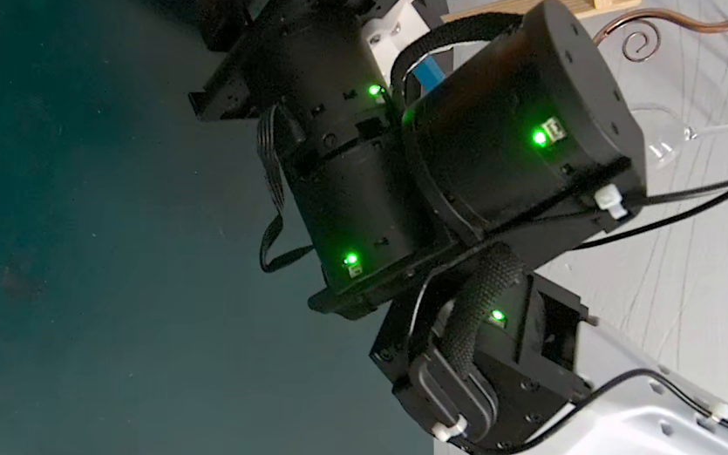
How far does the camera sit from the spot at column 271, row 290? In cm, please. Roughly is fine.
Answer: 41 cm.
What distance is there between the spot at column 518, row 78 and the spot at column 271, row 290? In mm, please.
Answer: 253 mm.
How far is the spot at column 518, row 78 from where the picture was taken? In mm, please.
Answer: 207 mm.
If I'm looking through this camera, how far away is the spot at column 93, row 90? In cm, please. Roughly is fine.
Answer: 28 cm.
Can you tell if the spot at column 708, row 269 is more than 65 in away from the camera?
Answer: No.
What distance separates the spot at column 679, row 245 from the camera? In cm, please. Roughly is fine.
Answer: 75 cm.
